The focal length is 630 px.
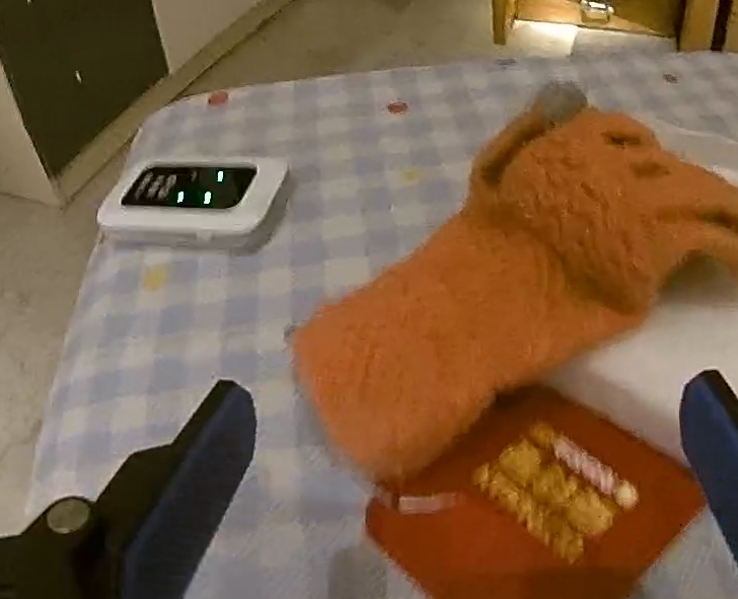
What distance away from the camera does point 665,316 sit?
180 mm

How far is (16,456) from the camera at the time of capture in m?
0.728

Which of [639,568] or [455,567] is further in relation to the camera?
[455,567]

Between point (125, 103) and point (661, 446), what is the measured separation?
1.208 meters

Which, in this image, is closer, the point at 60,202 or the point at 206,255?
the point at 206,255

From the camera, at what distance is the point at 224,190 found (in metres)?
0.301

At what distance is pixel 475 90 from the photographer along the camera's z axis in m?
0.376

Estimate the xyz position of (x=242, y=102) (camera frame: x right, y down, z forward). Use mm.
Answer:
(-86, -127, 394)

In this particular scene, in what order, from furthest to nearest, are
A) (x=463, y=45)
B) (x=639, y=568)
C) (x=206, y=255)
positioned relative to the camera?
1. (x=463, y=45)
2. (x=206, y=255)
3. (x=639, y=568)

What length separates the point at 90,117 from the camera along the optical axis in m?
1.070

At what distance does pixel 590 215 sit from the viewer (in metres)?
0.172

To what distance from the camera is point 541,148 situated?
190 mm

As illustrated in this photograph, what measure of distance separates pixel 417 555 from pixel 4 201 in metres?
1.241

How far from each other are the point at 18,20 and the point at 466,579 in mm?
1042

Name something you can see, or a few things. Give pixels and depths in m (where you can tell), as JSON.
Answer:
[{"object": "red snack packet", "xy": [530, 517], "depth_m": 0.177}, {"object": "white foam block", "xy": [723, 355]}, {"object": "orange fuzzy sock", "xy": [530, 284], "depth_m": 0.193}]

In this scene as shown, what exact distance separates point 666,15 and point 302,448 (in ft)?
4.686

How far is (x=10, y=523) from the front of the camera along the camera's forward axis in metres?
0.662

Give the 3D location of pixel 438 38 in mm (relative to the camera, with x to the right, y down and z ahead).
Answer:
(153, -615, 1375)
